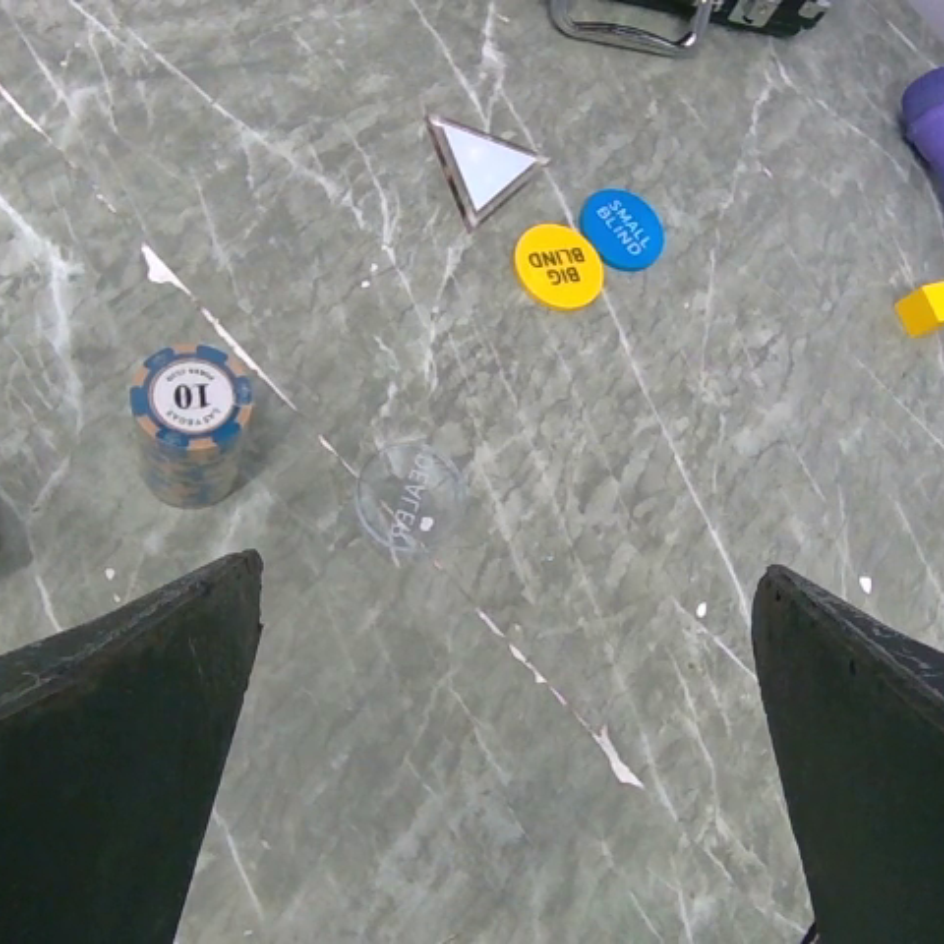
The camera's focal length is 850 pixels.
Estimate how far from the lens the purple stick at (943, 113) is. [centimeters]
56.8
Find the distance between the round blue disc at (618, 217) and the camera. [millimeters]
473
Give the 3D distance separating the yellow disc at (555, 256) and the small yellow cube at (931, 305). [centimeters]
24.3
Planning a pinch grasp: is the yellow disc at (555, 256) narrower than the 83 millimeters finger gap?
Yes
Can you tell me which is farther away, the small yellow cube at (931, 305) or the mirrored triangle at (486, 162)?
small yellow cube
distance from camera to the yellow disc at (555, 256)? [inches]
17.7
